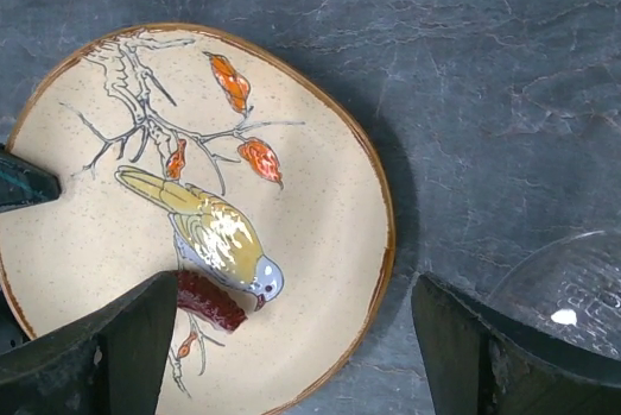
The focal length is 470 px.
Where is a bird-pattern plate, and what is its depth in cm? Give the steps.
Position in the image: (200, 158)
Opposite edges: (23, 112), (364, 333)
Size in the image = sqrt((364 - 23)^2 + (333 - 112)^2) = 406 px
True size ≈ 20.0 cm
Distance from the camera = focal length * true size / size in the image = 470 * 20.0 / 406 = 23.2 cm
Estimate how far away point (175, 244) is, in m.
0.24
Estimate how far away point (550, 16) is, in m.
0.20
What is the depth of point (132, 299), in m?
0.12
